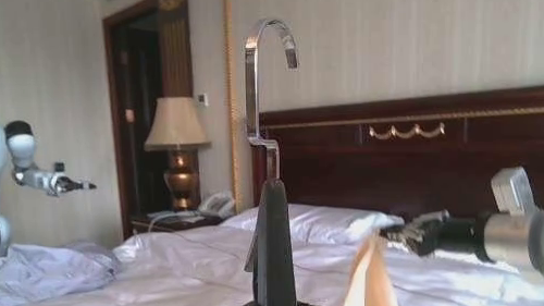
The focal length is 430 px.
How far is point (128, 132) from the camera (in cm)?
382.4
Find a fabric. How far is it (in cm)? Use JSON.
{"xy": [35, 273], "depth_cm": 135.2}
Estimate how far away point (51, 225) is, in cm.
354.9
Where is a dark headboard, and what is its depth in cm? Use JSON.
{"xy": [540, 129], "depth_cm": 157.2}
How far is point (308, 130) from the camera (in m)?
2.296
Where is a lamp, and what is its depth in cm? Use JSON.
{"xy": [177, 132], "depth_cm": 266.3}
